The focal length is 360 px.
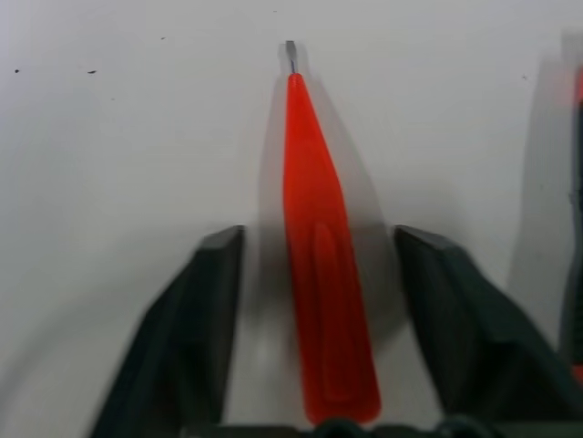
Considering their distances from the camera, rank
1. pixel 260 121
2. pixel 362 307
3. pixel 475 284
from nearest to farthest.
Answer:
1. pixel 475 284
2. pixel 362 307
3. pixel 260 121

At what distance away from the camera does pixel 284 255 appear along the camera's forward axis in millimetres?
104

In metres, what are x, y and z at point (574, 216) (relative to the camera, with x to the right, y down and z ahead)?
(0.083, -0.001, 0.103)

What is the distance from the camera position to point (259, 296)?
10.0cm

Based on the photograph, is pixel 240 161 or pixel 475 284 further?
pixel 240 161

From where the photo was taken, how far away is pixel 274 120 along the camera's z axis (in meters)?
0.114

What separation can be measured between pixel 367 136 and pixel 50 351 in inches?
4.34

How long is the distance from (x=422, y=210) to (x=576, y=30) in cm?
9.2

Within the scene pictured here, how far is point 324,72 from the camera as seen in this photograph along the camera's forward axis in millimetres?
120

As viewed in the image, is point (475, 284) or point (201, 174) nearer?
point (475, 284)

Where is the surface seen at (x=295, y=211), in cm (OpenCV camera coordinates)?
(0.2, -0.2, 9.7)

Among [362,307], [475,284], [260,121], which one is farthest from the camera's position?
[260,121]

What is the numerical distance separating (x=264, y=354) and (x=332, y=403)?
2.1 cm

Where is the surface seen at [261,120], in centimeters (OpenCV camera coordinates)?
(-0.9, -3.2, 11.5)

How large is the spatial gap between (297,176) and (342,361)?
49mm

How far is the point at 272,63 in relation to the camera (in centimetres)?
12.0

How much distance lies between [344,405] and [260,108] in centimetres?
8.9

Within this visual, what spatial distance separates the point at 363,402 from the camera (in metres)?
0.084

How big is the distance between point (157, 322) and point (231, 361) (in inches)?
1.01

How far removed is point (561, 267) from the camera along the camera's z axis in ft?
0.320

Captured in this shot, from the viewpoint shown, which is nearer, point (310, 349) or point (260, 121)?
point (310, 349)

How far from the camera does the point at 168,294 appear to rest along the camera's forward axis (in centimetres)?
7.3

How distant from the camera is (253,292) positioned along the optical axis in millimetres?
100
